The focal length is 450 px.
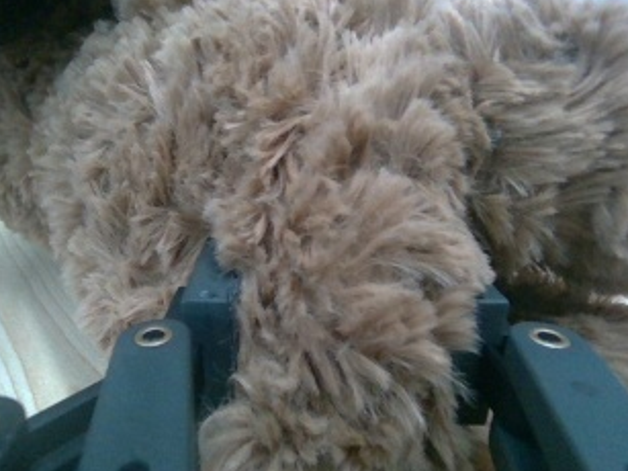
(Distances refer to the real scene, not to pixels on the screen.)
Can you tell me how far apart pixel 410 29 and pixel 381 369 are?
0.06m

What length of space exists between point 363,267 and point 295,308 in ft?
0.04

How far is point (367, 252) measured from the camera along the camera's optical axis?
0.07 metres

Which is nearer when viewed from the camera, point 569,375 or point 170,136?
point 569,375

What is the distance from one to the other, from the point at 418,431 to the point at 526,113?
5.8 centimetres

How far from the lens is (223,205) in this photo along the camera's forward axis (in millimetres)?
78

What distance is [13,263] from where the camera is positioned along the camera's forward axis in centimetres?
21.3

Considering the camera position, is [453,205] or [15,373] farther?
[15,373]

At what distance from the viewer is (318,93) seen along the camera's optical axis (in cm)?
8.1

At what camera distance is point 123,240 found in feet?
0.29

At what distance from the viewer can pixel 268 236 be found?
0.07 m

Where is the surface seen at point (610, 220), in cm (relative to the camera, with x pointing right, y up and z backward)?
(5.5, 0.3, -8.6)

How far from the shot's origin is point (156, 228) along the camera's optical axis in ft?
0.28

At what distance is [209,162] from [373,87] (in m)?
0.03

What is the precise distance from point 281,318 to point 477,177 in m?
0.04

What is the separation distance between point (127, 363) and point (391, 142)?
0.06 metres

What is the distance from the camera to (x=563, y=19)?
0.275ft

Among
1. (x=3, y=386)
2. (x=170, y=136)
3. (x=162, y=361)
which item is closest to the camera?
(x=162, y=361)

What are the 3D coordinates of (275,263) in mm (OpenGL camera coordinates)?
(-7, -5, -74)

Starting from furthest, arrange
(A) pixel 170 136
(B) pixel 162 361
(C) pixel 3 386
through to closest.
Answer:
1. (C) pixel 3 386
2. (A) pixel 170 136
3. (B) pixel 162 361

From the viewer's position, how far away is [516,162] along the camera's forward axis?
83 millimetres

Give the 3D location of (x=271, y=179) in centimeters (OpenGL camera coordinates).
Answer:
(-0.7, 1.0, -7.6)
